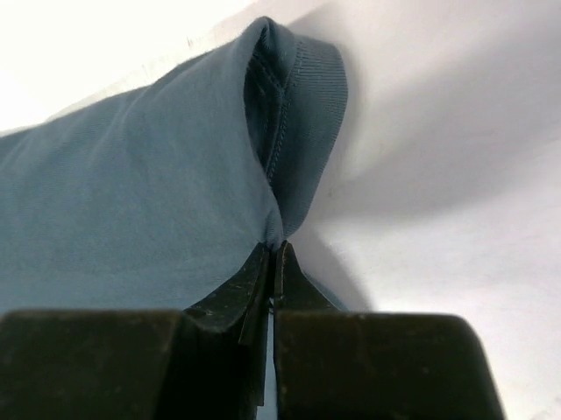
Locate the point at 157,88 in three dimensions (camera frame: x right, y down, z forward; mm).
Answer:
(-55, -50, 143)

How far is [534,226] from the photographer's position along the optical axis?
152mm

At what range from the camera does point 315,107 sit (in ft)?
0.444

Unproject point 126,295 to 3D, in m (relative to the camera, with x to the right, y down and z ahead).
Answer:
(-0.095, 0.051, 0.202)

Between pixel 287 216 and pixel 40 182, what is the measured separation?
0.443 feet

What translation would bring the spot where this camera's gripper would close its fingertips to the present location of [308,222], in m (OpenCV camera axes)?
(0.015, -0.012, 0.016)

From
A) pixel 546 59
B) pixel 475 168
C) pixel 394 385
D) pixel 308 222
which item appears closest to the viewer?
pixel 394 385

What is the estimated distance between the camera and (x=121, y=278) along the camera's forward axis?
19.7 cm

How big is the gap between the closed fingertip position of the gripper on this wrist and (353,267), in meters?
0.047

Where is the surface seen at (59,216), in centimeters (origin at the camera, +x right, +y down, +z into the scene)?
(-12.5, 0.5, 18.6)

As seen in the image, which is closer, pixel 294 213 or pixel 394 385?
pixel 394 385

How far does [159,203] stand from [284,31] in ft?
0.319

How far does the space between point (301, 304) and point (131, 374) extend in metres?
0.055

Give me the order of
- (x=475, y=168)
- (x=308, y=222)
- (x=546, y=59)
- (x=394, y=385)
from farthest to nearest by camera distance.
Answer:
1. (x=308, y=222)
2. (x=475, y=168)
3. (x=546, y=59)
4. (x=394, y=385)

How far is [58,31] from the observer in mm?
142

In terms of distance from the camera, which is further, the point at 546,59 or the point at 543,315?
the point at 543,315

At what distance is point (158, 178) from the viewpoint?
0.527 feet

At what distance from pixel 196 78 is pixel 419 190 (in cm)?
10.5

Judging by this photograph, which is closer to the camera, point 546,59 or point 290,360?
point 290,360

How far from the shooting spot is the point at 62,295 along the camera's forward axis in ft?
0.701

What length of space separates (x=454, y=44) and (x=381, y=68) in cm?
2.7

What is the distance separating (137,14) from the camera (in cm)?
13.5

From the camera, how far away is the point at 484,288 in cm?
16.9

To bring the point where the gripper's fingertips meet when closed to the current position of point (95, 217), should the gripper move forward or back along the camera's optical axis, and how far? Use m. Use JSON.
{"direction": "forward", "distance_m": 0.031}

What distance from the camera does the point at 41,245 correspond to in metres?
0.198

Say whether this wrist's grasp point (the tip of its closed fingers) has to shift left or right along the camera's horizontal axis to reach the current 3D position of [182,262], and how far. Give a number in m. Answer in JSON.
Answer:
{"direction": "left", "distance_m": 0.050}

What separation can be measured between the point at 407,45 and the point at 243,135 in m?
0.071
